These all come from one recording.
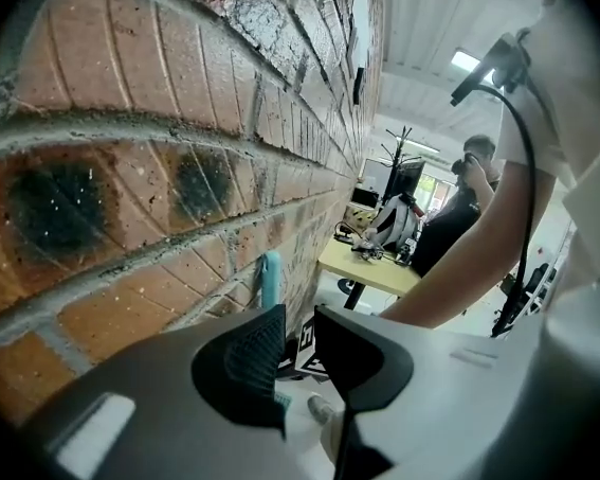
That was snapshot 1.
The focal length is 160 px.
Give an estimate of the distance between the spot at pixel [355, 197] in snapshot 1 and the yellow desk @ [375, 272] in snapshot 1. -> Approx. 1890 mm.
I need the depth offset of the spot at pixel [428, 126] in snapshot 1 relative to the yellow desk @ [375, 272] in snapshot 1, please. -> Approx. 1672 mm.
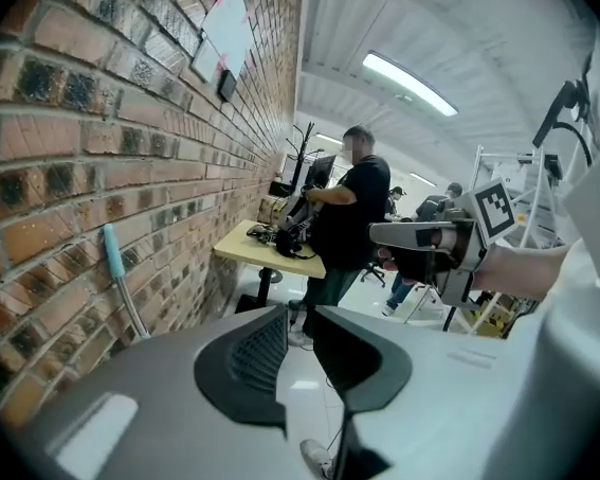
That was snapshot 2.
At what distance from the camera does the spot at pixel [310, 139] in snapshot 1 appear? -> Approx. 195 mm.
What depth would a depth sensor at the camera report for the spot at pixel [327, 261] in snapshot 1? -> Approx. 787 mm.
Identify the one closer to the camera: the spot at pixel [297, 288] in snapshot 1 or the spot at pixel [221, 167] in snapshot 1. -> The spot at pixel [221, 167] in snapshot 1.
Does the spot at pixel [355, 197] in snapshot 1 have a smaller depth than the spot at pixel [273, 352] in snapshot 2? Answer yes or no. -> No.
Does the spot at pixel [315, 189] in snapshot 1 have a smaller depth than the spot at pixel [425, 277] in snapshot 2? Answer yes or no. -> No.
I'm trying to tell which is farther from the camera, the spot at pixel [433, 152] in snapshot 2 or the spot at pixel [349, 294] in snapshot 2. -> The spot at pixel [433, 152] in snapshot 2.
